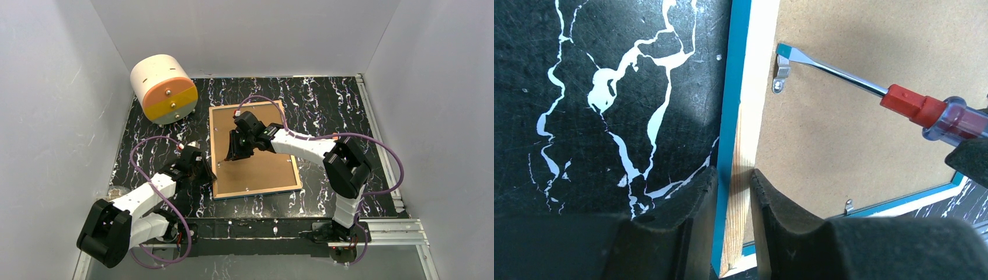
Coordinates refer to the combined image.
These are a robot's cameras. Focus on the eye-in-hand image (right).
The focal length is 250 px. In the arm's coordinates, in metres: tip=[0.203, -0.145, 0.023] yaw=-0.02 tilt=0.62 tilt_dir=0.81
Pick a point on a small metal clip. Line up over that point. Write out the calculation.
Small metal clip: pixel (779, 71)
Where the gripper would land: (732, 172)
Error right in the picture ≈ 0.029 m
Error up in the picture ≈ 0.057 m
Picture right, in the arm's axes = (cos(yaw), sin(yaw)) = (cos(-0.02), sin(-0.02)) = (1.000, -0.020)
Picture up, in the arm's axes = (-sin(yaw), cos(yaw)) = (0.020, 1.000)
Move = error right · picture right + error up · picture up = 0.029 · (1.000, -0.020) + 0.057 · (0.020, 1.000) = (0.030, 0.056) m
New position = tip + move = (0.203, -0.145) + (0.030, 0.056) = (0.233, -0.089) m
Distance to move = √(0.030² + 0.056²) = 0.064 m
Lined up before moving (within 0.02 m)? 0.064 ≥ 0.02, so no
